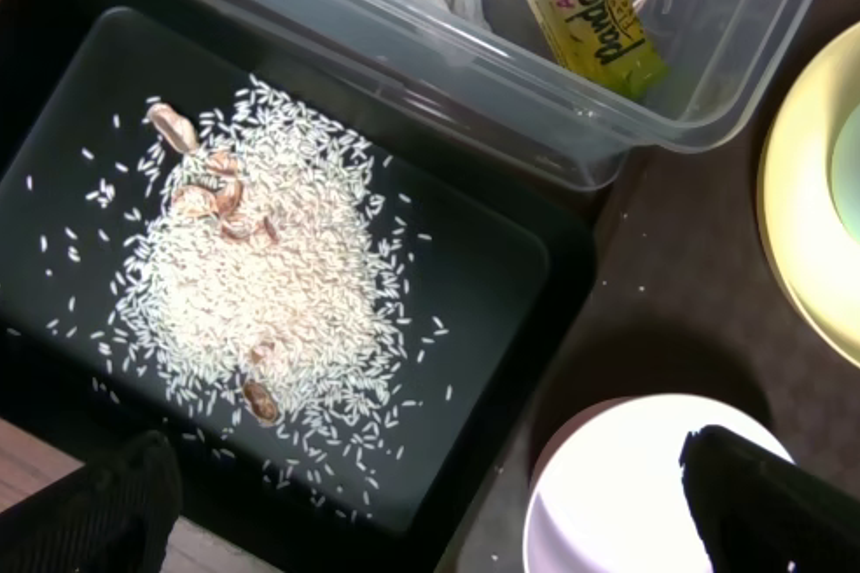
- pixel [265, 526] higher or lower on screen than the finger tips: Lower
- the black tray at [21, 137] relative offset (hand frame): Left 19 cm, up 1 cm, forward 19 cm
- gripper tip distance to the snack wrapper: 23 cm
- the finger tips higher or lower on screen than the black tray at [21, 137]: Lower
